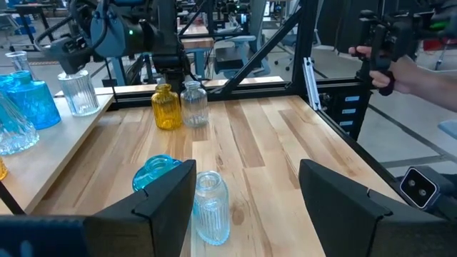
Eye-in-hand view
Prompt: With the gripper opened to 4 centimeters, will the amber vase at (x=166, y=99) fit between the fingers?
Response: no

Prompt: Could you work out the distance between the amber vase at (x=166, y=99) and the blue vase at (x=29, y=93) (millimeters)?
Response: 253 millimeters

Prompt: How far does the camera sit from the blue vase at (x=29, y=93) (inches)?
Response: 17.2 inches

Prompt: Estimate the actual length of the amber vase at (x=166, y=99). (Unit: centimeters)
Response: 10.3 centimeters

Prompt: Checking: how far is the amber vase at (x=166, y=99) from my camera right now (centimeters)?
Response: 51.4 centimeters

